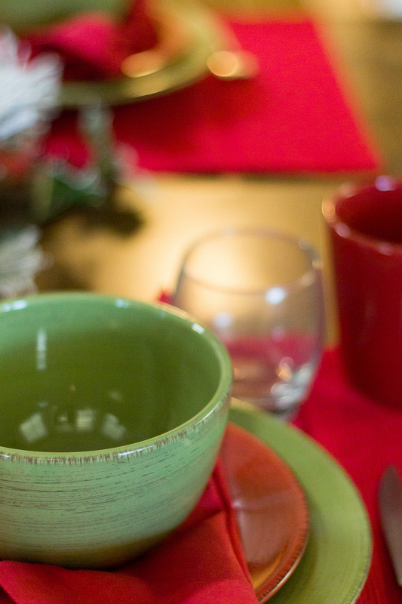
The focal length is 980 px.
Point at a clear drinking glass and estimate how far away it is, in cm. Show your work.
Pixel: (259, 310)
Endpoints: (225, 230), (298, 405)
Size in the image = √((298 - 225)² + (405 - 230)²) = 190 px
Physical size ≈ 10.0 cm
Depth = focal length · physical size / size in the image = 980 · 10.0 / 190 = 51.6 cm
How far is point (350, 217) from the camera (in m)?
0.54
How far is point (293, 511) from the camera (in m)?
0.41
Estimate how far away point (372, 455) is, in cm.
47.6
